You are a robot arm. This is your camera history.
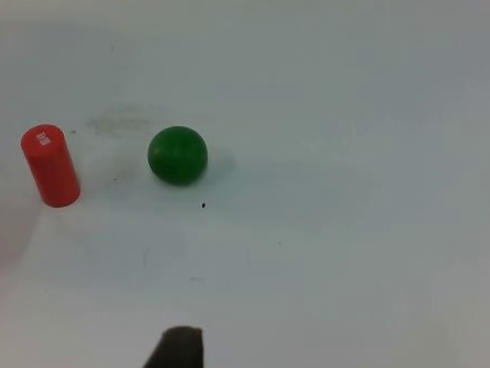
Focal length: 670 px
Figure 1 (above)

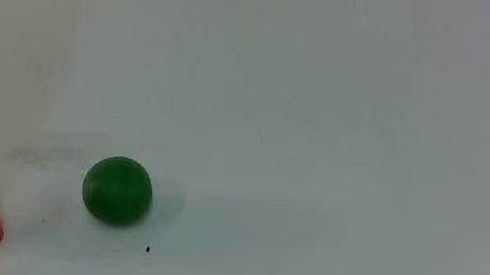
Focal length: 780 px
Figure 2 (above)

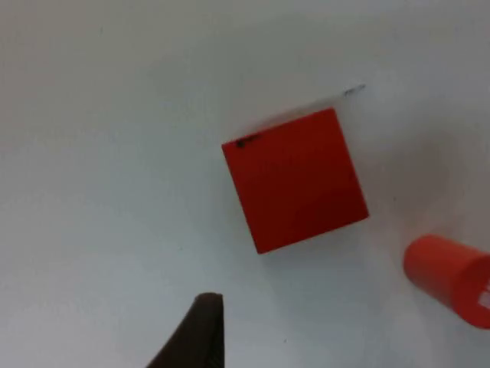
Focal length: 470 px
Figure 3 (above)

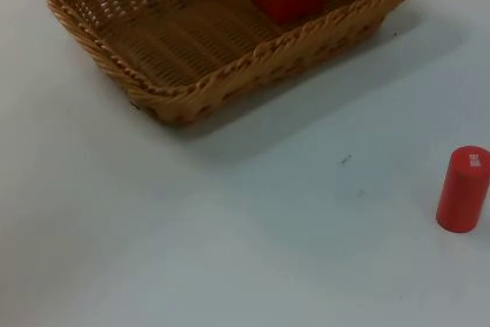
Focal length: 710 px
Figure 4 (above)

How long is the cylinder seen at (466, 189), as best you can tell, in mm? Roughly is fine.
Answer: 66mm
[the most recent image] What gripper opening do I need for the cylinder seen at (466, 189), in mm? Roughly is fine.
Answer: 28mm
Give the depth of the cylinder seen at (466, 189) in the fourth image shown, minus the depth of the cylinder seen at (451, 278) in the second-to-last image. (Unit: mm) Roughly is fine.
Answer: 294mm
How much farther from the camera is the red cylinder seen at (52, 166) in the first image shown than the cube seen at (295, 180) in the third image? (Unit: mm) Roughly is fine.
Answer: 268mm
